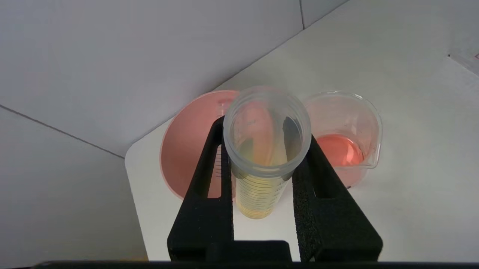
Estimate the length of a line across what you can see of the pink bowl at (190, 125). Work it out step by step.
True span ≈ 13.2 cm
Opposite edges: (165, 182), (212, 91)
Span in pixels = √((212 − 165)² + (182 − 91)²) = 102 px
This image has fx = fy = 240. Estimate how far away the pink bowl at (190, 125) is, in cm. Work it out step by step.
Distance from the camera = focal length × true span ÷ span in pixels = 240 × 13.2 ÷ 102 = 31.1 cm
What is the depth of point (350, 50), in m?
0.366
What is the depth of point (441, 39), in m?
0.326
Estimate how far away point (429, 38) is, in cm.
33.2
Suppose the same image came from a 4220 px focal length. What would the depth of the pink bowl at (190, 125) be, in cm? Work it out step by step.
Distance from the camera = focal length × true span ÷ span in pixels = 4220 × 13.2 ÷ 102 = 546.1 cm
